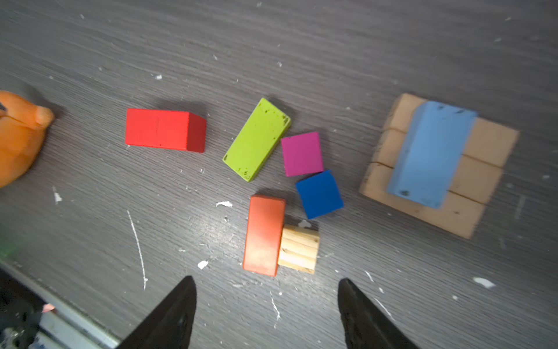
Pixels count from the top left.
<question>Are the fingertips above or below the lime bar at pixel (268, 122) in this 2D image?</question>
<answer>below</answer>
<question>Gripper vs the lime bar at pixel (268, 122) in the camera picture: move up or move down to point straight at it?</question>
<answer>up</answer>
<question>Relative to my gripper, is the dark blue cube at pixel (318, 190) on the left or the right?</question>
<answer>right</answer>
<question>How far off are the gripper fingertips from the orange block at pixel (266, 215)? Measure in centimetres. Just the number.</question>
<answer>6.9</answer>
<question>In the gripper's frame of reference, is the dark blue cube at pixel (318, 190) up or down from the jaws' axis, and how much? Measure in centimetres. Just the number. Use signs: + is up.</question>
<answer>0.9</answer>
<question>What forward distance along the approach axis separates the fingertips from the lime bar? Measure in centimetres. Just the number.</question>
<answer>9.8</answer>
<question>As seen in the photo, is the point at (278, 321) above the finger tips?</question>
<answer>no</answer>
